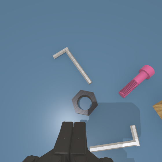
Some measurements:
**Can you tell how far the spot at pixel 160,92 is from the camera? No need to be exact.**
About 8 inches

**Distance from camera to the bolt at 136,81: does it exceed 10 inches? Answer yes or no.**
No

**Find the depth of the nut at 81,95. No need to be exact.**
About 7 inches

